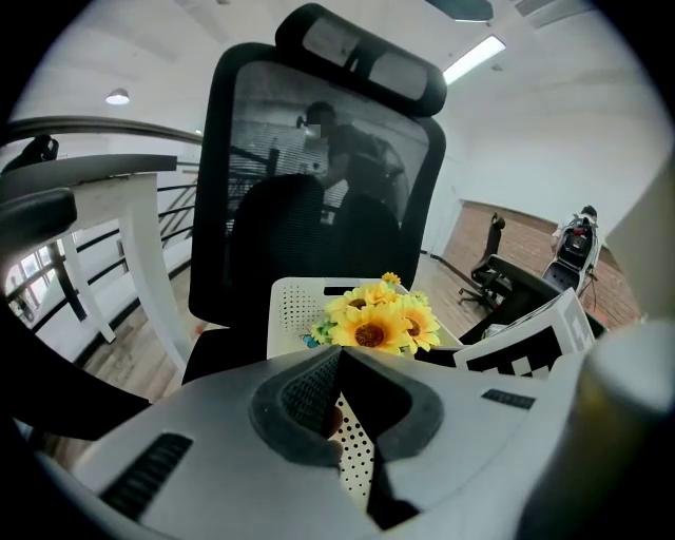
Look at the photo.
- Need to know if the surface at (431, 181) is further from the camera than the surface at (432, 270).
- No
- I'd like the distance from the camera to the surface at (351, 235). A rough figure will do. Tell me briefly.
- Roughly 11 inches.
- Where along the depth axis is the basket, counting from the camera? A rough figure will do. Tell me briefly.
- Around 10 inches.
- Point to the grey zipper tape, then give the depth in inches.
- I don't see the grey zipper tape anywhere in the frame.
